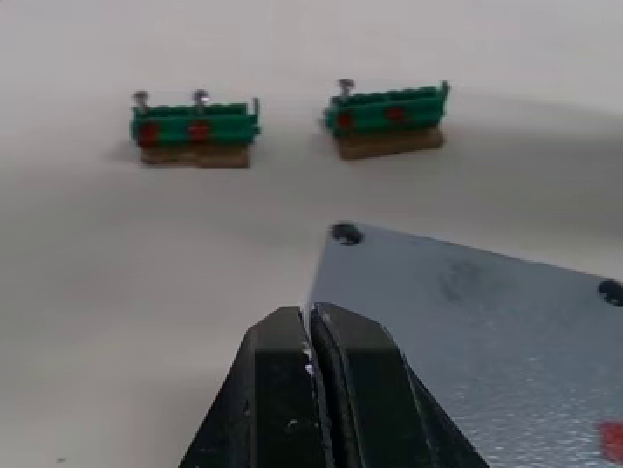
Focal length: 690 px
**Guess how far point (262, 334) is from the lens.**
It's about 0.083 m away.

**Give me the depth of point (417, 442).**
Approximately 0.066 m.

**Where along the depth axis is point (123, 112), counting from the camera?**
Roughly 0.282 m from the viewpoint.

